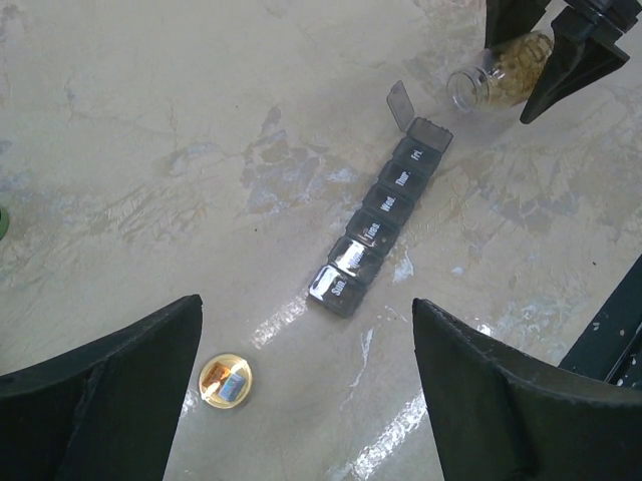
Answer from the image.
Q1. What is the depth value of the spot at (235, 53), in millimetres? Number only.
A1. 398

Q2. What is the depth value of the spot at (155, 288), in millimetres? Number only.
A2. 303

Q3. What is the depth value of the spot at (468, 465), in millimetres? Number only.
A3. 91

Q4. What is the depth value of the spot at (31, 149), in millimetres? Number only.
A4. 336

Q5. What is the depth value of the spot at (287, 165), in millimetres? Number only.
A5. 355

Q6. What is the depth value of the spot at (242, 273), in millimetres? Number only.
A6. 314

